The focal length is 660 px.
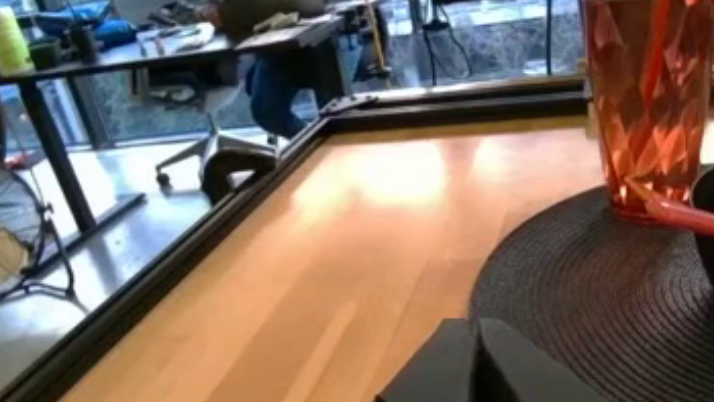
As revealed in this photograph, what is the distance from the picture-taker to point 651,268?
405mm

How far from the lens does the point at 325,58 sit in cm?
249.5

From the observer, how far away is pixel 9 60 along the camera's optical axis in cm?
247.1

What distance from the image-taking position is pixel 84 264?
285.7 cm

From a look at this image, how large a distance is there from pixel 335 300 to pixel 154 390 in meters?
0.130

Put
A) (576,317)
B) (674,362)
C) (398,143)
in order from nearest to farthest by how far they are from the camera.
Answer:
(674,362) < (576,317) < (398,143)

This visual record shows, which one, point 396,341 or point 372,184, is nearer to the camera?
point 396,341

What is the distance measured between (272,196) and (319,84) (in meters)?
1.962

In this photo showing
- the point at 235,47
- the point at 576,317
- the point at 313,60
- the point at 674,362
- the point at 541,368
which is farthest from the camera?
the point at 313,60

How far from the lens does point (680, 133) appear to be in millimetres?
441

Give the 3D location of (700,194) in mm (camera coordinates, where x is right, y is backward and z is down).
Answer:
(205, -376, -4)

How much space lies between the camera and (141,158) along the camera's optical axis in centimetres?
398.1

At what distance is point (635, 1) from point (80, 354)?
1.405 feet

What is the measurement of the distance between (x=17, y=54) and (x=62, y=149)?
2.123 feet

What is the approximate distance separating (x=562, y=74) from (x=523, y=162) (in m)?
0.253

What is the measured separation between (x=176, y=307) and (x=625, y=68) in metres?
0.364

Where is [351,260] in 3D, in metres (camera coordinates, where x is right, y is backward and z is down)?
(-0.003, -0.515, 0.047)

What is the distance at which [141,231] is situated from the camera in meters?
3.078

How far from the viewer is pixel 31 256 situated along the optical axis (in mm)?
2660

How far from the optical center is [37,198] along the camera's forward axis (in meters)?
2.812

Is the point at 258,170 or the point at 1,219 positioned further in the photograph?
the point at 1,219

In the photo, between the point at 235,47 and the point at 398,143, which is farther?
the point at 235,47

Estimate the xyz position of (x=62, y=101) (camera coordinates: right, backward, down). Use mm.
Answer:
(-1783, -4194, -602)
